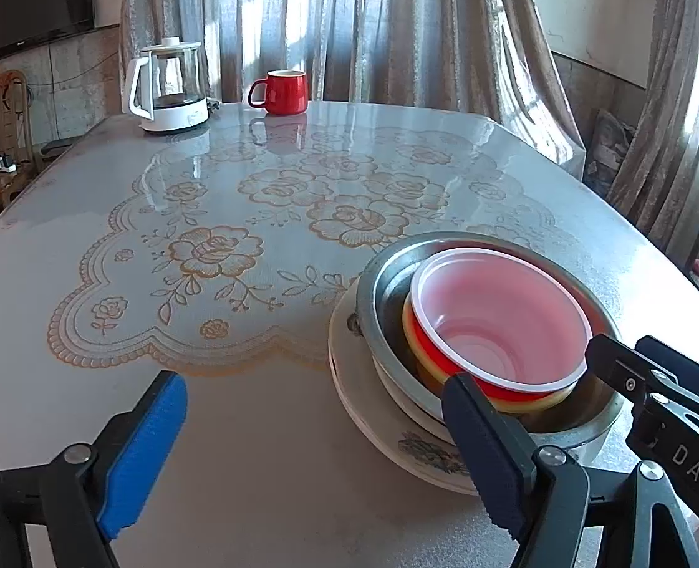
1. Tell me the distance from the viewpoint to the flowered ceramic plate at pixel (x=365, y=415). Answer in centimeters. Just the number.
18.6
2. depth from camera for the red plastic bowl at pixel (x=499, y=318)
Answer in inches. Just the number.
10.1
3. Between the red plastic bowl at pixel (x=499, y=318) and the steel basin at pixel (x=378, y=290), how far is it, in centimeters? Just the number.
10.0
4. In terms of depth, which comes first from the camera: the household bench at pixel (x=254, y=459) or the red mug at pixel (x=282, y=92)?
household bench
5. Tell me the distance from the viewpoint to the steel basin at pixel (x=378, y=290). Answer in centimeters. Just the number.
21.7
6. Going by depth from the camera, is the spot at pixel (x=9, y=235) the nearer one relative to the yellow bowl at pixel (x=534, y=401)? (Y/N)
N
